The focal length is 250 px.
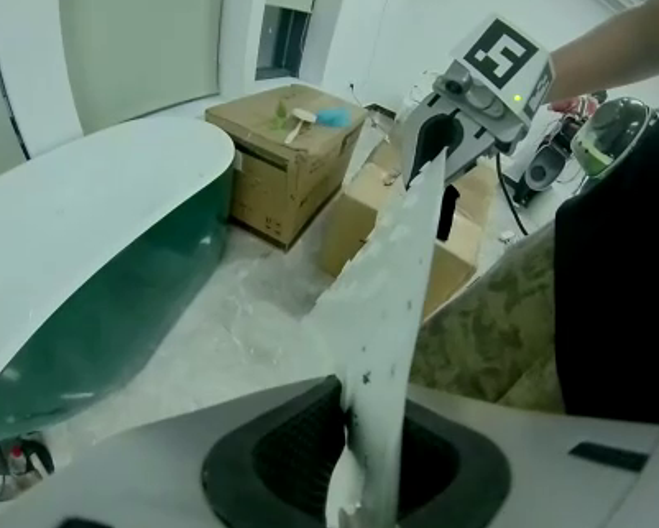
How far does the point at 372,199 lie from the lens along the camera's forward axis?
3.052 feet

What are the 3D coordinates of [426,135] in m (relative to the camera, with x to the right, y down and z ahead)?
(0.109, -0.145, 0.248)

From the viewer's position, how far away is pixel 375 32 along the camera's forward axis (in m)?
2.124

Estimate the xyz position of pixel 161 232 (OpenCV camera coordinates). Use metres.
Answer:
(-0.426, -0.075, 0.571)

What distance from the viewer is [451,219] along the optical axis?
0.994m

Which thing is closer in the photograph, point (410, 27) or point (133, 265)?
point (133, 265)

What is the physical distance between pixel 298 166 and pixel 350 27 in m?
2.030

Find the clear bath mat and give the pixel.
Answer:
(396, 272)

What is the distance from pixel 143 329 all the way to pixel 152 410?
30.6cm

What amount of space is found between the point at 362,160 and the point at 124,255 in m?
2.145

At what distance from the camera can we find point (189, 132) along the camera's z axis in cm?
86.7

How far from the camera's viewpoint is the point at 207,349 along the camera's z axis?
90.9 cm

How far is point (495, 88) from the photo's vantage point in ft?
0.574

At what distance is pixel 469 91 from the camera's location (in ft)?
0.666

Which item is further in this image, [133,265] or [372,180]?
[372,180]

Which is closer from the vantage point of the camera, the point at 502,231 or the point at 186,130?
the point at 186,130

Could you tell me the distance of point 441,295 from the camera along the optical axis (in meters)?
1.016

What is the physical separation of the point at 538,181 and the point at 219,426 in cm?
312.1
